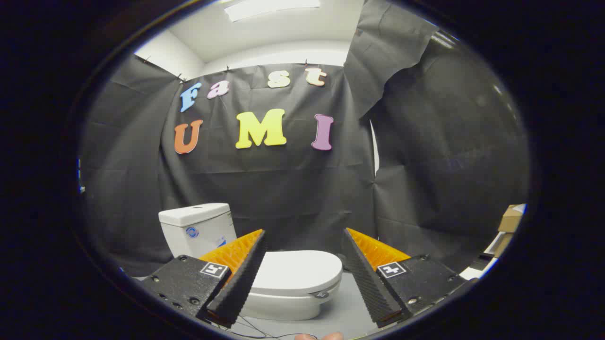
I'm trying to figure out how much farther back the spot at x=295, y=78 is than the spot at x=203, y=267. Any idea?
977 mm

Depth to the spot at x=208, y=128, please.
953 mm

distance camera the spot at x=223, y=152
980 mm

